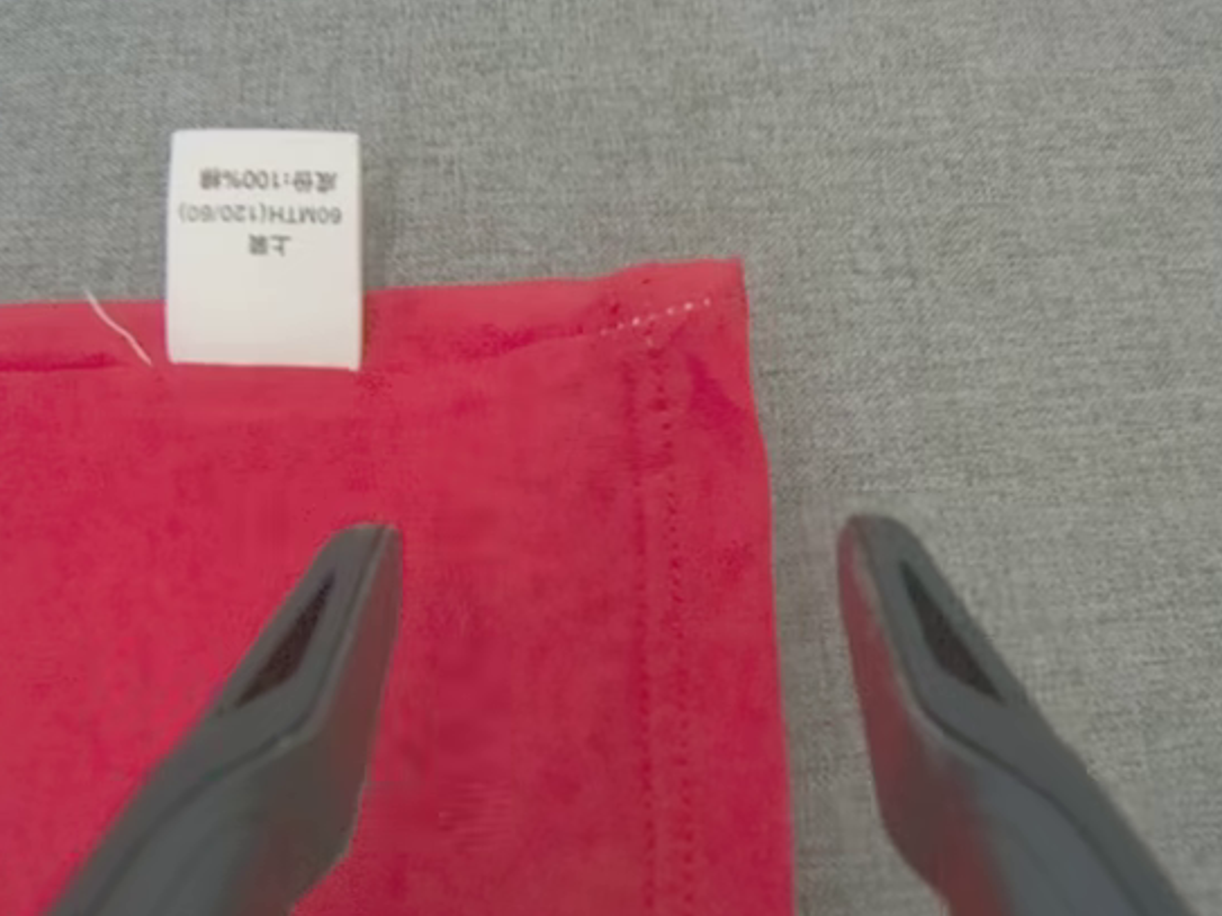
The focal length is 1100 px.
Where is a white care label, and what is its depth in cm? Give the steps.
Location: (268, 183)
Edge pixels: (263, 131), (263, 363)
Apparent size = 363 - 131 = 232 px
True size ≈ 3.3 cm
Distance = focal length × true size / apparent size = 1100 × 3.3 / 232 = 15.6 cm
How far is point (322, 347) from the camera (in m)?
0.162
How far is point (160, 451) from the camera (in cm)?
16.2
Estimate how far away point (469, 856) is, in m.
0.140
